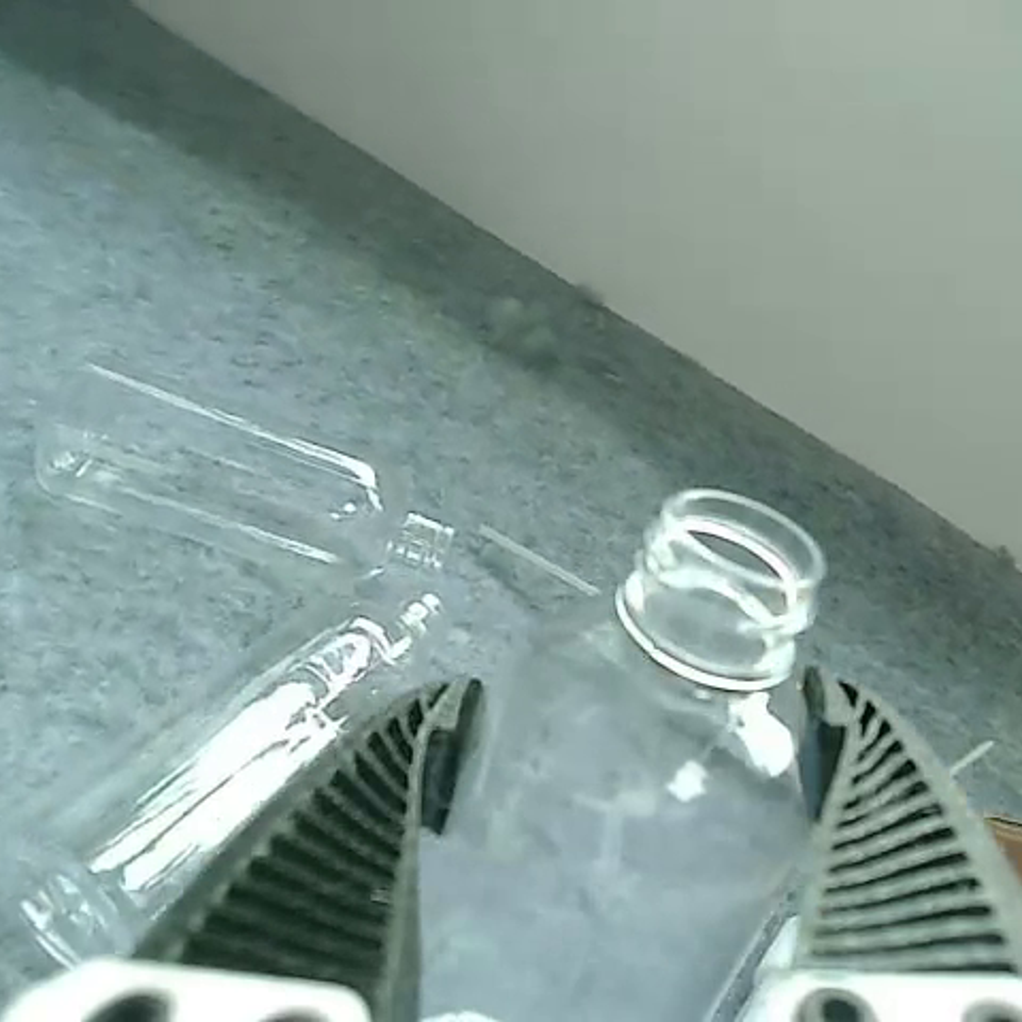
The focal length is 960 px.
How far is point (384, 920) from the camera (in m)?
0.086
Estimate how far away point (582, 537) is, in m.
0.358
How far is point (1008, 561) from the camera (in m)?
0.460
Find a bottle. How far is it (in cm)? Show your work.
Pixel: (622, 846)
Edges: (479, 748), (797, 766)
Span in pixels = sqrt((797 - 479)^2 + (766 - 748)^2) = 319 px
Physical span ≈ 3.9 cm
Distance = focal length * physical span / span in pixels = 960 * 3.9 / 319 = 11.7 cm
